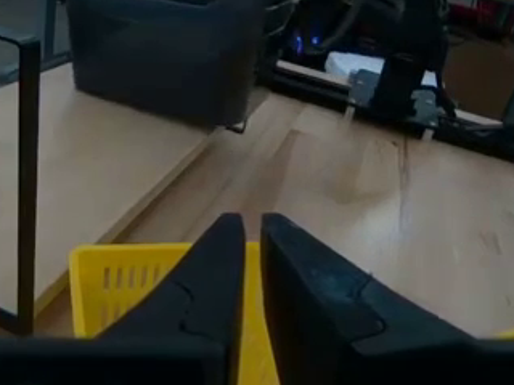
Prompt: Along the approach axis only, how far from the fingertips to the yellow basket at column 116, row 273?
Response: 0.16 m.

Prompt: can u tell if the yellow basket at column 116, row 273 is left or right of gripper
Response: Left.

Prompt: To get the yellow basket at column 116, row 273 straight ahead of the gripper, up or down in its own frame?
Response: Down.

